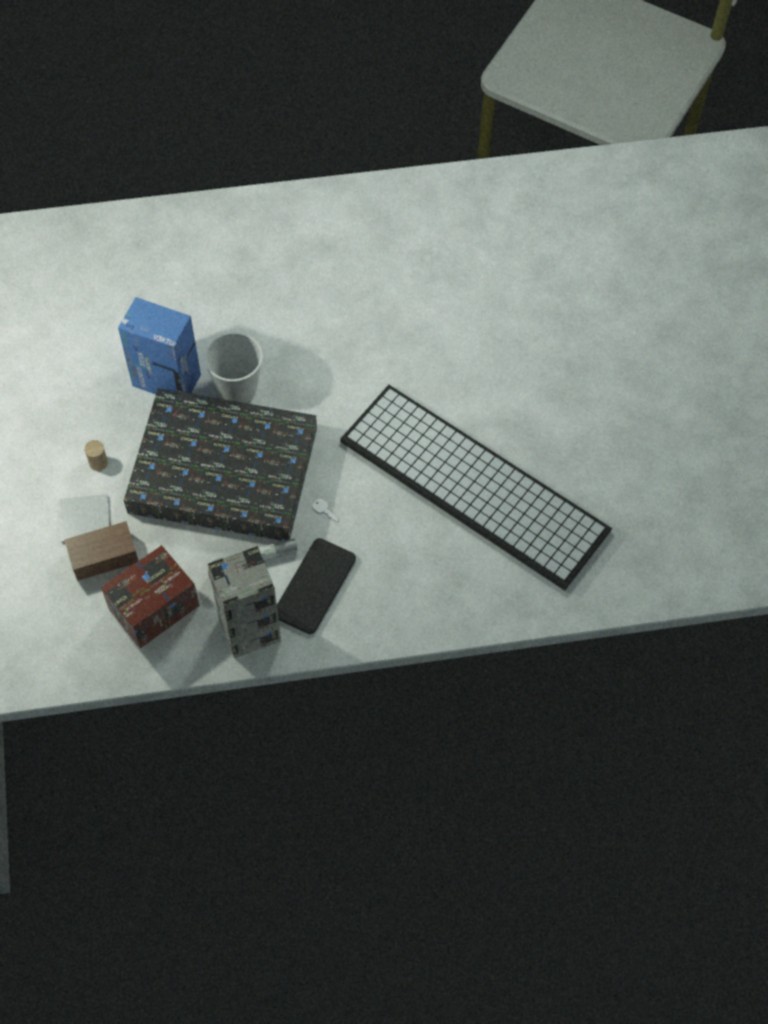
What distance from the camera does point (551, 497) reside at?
7.911 ft

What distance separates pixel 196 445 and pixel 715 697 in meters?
1.398

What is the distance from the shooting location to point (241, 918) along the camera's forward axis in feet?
9.959

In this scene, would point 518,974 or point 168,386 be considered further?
point 518,974

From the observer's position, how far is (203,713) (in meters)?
3.231

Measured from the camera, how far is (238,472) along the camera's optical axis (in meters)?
2.391

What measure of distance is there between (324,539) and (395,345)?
38.0cm

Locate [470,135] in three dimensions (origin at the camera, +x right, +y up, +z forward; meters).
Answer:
(0.222, 0.967, 3.961)

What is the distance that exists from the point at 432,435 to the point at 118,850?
3.909 ft

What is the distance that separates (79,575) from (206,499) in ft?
0.734

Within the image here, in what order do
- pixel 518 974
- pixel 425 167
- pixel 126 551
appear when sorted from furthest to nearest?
pixel 518 974
pixel 425 167
pixel 126 551

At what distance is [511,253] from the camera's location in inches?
104.22

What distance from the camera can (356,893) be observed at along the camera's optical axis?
3.061 meters

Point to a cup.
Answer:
(234, 365)

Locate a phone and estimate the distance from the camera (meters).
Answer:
(315, 585), 2.345 meters

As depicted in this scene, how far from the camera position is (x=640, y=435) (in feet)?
8.147

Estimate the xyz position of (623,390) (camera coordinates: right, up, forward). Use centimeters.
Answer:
(39.2, 19.9, 252.2)

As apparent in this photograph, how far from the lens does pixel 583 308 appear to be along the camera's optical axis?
8.518ft

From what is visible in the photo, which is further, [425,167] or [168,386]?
[425,167]
